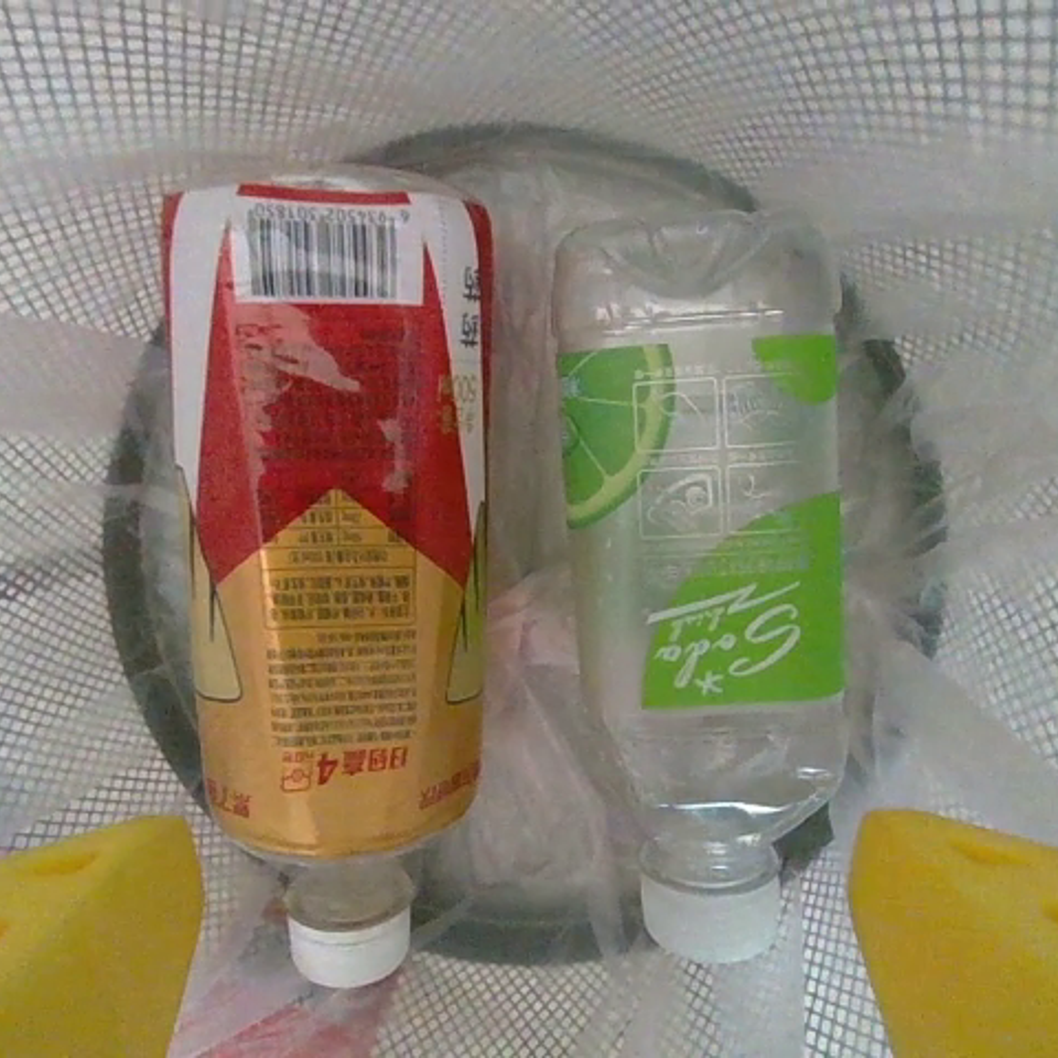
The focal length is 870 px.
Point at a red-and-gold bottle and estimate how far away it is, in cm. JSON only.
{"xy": [333, 552], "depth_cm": 17.2}
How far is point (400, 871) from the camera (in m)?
0.22
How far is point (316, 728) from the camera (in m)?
0.18
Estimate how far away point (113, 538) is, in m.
0.23
